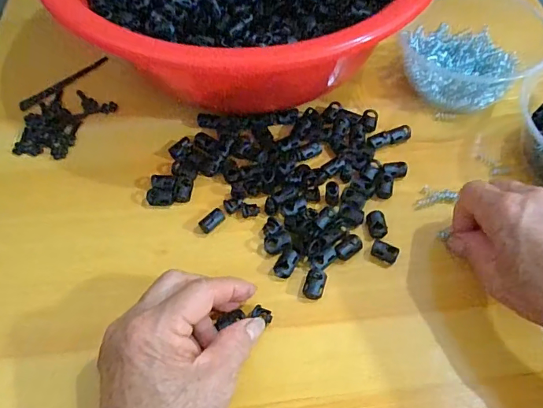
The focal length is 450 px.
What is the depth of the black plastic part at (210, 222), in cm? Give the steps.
Endpoints: (201, 230), (223, 210)
Real span ≈ 2.3 cm
Apparent span = sqrt((223 - 201)^2 + (230 - 210)^2) = 30 px
Distance = focal length * real span / apparent span = 450 * 2.3 / 30 = 34.5 cm
